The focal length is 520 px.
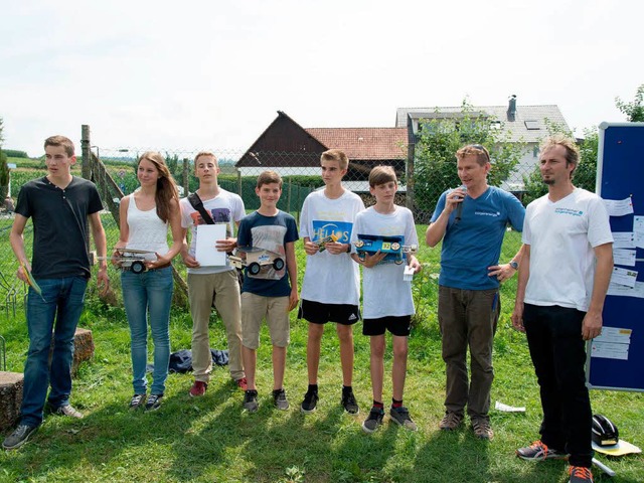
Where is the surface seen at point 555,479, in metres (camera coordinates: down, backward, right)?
(1.44, -3.17, 1.42)

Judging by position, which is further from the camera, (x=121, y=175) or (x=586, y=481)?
(x=121, y=175)

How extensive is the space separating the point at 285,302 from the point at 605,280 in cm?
225

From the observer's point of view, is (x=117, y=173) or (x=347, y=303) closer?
(x=347, y=303)

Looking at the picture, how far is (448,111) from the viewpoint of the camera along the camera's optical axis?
4500cm

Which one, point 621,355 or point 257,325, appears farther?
point 257,325

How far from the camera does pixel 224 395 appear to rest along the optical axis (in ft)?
14.3

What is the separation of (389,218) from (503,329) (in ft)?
9.21

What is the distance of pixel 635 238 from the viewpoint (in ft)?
10.9

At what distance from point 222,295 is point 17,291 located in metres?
4.83

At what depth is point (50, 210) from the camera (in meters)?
3.72

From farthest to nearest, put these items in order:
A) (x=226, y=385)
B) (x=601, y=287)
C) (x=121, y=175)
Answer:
(x=121, y=175) > (x=226, y=385) > (x=601, y=287)

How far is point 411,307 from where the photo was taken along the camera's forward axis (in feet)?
12.6

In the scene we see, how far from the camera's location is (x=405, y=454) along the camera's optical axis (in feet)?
11.3

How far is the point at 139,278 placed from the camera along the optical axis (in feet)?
13.0

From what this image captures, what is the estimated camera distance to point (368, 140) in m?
39.7

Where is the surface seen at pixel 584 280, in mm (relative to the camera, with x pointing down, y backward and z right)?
(228, -3078, 1544)

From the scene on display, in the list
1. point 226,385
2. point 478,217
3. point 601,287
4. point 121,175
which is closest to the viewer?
point 601,287

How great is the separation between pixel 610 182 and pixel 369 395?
245cm

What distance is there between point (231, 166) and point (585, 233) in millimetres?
5891

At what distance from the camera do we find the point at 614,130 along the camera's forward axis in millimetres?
3346

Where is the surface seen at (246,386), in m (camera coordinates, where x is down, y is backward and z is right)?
(1.22, -4.40, -0.64)

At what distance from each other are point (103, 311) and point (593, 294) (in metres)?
5.37
